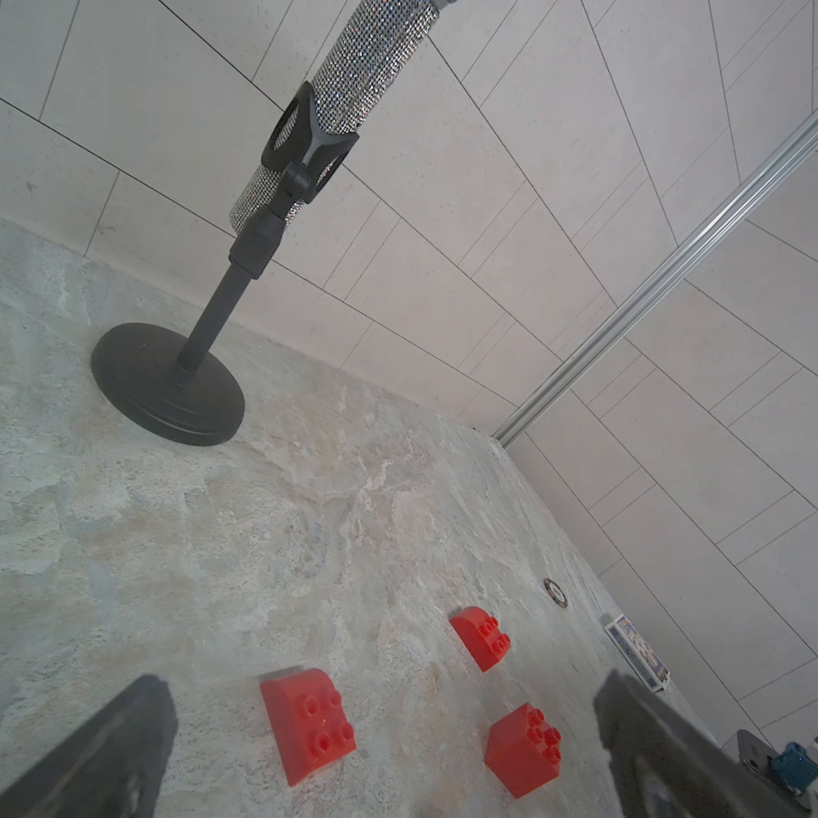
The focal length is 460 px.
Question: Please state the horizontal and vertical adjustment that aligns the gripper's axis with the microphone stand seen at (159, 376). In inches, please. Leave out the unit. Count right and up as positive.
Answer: [-6, -1]

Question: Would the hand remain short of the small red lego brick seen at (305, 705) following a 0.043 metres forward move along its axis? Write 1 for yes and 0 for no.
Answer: 1

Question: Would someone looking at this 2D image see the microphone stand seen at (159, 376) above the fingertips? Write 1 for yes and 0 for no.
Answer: 1

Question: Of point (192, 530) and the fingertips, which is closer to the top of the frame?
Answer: point (192, 530)

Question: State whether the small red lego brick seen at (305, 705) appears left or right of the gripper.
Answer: left

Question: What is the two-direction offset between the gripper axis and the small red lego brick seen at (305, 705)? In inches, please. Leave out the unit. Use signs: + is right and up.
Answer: [-2, -5]

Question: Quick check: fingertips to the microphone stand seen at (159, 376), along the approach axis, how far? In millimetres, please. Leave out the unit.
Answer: 234

